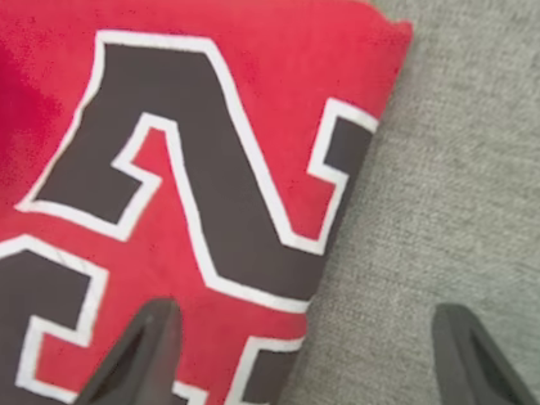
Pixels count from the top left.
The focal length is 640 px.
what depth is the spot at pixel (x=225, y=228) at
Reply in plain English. The spot at pixel (x=225, y=228) is at a depth of 0.119 meters.
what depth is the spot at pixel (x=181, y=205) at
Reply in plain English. The spot at pixel (x=181, y=205) is at a depth of 0.122 meters.
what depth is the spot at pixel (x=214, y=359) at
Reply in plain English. The spot at pixel (x=214, y=359) is at a depth of 0.120 meters.
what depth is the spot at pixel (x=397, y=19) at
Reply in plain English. The spot at pixel (x=397, y=19) is at a depth of 0.136 meters.
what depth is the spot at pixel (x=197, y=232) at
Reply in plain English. The spot at pixel (x=197, y=232) is at a depth of 0.120 meters.
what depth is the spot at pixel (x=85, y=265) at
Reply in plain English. The spot at pixel (x=85, y=265) is at a depth of 0.121 meters.
